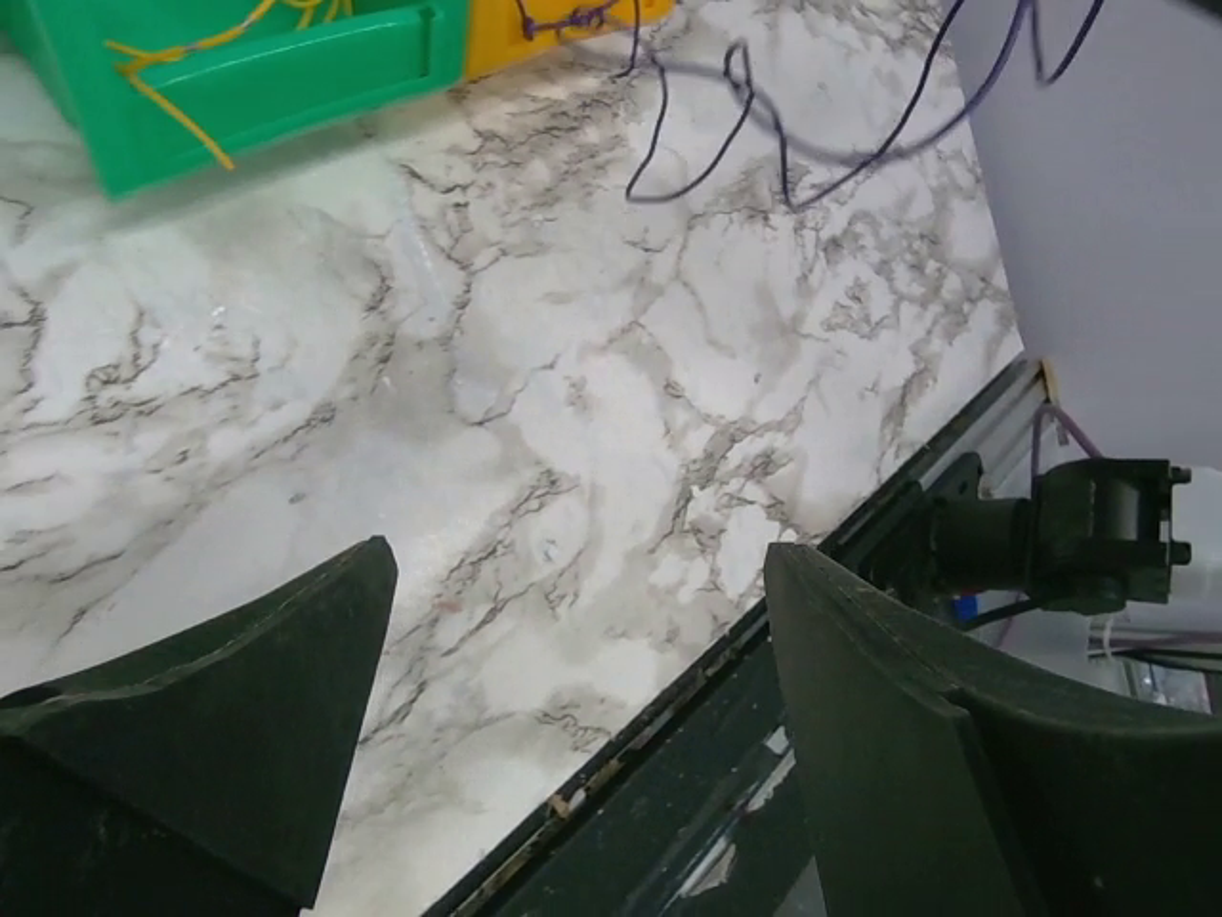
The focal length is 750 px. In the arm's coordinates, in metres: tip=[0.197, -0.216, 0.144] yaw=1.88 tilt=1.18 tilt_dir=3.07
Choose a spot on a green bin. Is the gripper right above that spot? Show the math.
Green bin: pixel (281, 81)
Where the gripper would land: (329, 571)
Error right in the picture ≈ -0.040 m
Error up in the picture ≈ 0.131 m
Picture right, in the arm's axes = (cos(yaw), sin(yaw)) = (cos(1.88), sin(1.88)) = (-0.304, 0.953)
Picture up, in the arm's axes = (-sin(yaw), cos(yaw)) = (-0.953, -0.304)
Move = error right · picture right + error up · picture up = -0.040 · (-0.304, 0.953) + 0.131 · (-0.953, -0.304) = (-0.113, -0.078) m
Goal = tip + move = (0.197, -0.216) + (-0.113, -0.078) = (0.084, -0.294) m
Distance to move = √((-0.113)² + (-0.078)²) = 0.137 m
Lined up (within 0.02 m)? 0.137 ≥ 0.02, so no
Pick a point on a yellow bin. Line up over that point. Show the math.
Yellow bin: pixel (499, 46)
Where the gripper would land: (329, 571)
Error right in the picture ≈ 0.028 m
Error up in the picture ≈ 0.176 m
Picture right, in the arm's axes = (cos(yaw), sin(yaw)) = (cos(1.88), sin(1.88)) = (-0.304, 0.953)
Picture up, in the arm's axes = (-sin(yaw), cos(yaw)) = (-0.953, -0.304)
Move = error right · picture right + error up · picture up = 0.028 · (-0.304, 0.953) + 0.176 · (-0.953, -0.304) = (-0.176, -0.027) m
Goal = tip + move = (0.197, -0.216) + (-0.176, -0.027) = (0.021, -0.243) m
Distance to move = √((-0.176)² + (-0.027)²) = 0.178 m
Lined up before moving (within 0.02 m)? 0.178 ≥ 0.02, so no
